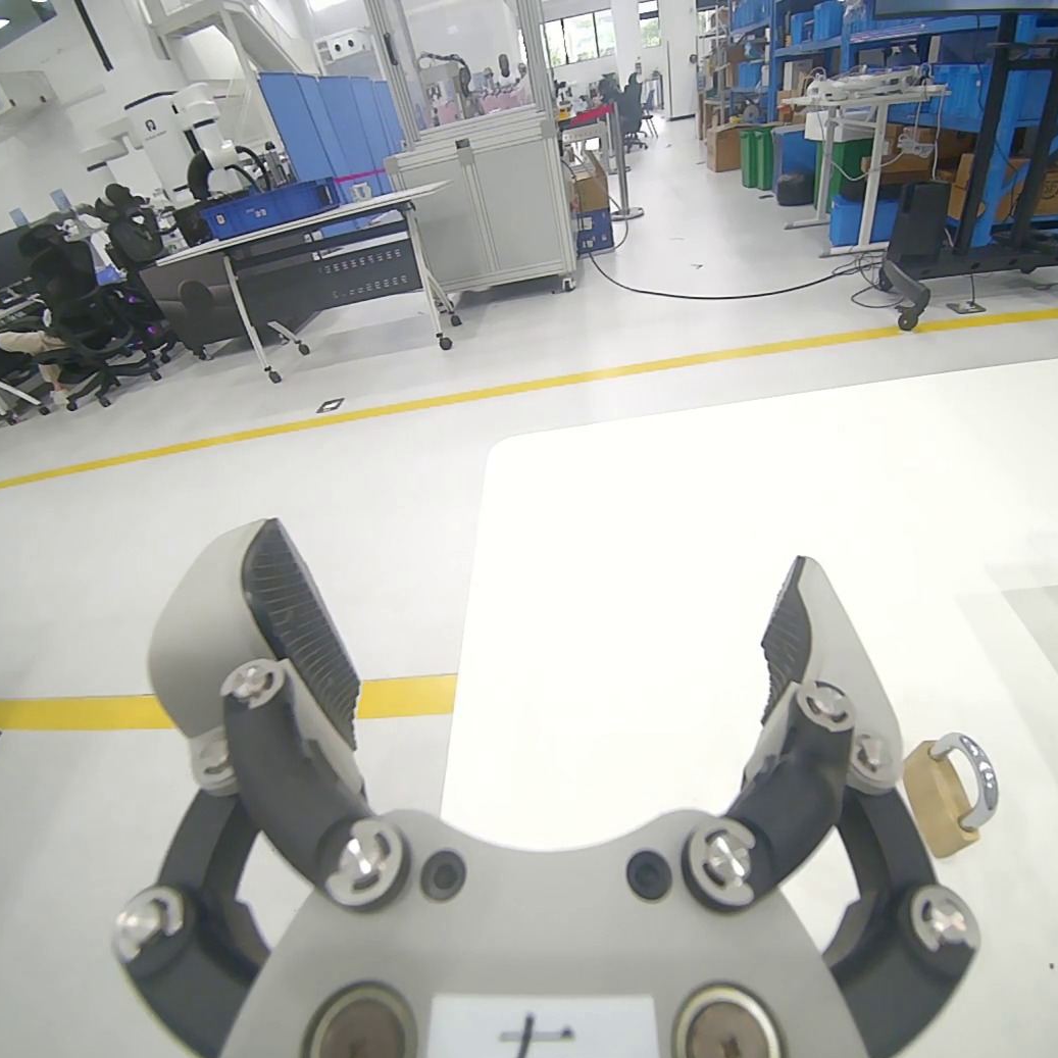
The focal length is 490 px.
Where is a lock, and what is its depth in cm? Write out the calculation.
Location: (945, 802)
Edges: (935, 741), (972, 843)
Size in pixels = √((972 - 935)² + (843 - 741)²) = 109 px
Actual size ≈ 4.5 cm
Depth = focal length · actual size / size in pixels = 490 · 4.5 / 109 = 20.2 cm
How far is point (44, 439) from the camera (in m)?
3.151
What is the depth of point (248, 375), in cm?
314.8
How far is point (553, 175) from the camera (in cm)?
287.5
